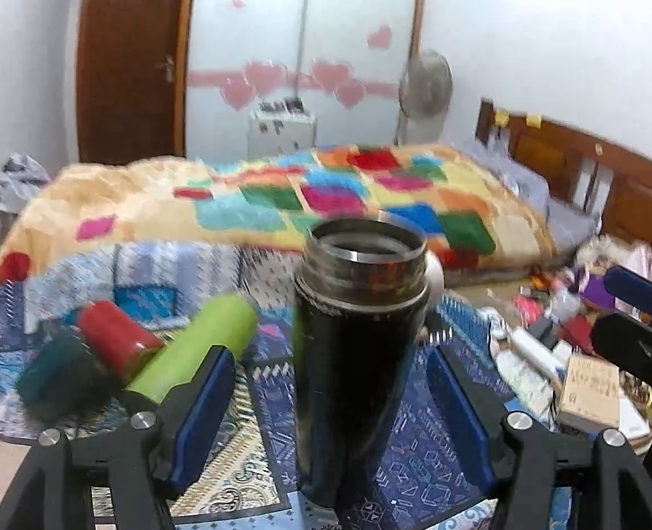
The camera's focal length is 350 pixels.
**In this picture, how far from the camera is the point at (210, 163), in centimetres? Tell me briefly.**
I'd estimate 206.5 centimeters.

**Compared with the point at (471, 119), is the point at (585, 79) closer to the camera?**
Yes

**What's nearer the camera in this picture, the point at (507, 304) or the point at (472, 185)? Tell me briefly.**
The point at (507, 304) is nearer.

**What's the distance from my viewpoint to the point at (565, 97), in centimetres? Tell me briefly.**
I'd estimate 110.4 centimeters.

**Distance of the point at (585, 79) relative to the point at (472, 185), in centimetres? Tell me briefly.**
Estimated: 75.5 centimeters.

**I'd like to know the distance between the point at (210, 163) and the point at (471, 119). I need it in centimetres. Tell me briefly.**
About 159.8 centimeters, straight-line.

